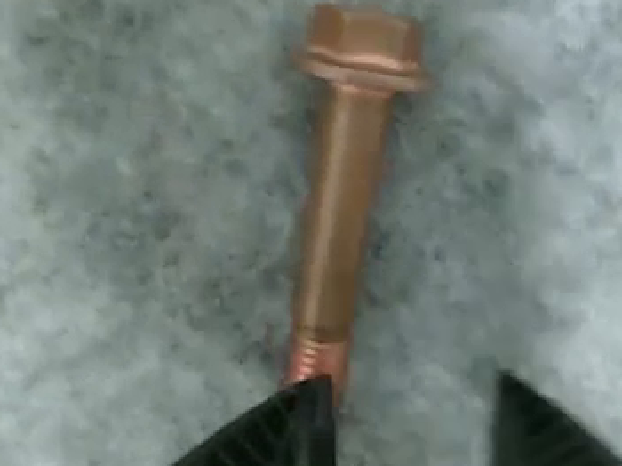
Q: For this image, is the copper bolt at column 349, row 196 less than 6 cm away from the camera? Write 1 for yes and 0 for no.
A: 0
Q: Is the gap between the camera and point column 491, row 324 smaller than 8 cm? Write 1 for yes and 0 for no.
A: 0
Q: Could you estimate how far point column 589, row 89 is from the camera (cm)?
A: About 11.9 cm.
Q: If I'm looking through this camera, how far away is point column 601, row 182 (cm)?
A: Roughly 12.1 cm.
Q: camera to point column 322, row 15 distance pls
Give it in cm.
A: Maybe 10.9 cm.
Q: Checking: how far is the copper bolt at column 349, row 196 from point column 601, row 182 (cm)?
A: approx 3.9 cm
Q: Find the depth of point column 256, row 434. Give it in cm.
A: It's roughly 11.1 cm from the lens.
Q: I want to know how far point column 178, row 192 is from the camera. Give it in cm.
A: The depth is 12.8 cm.
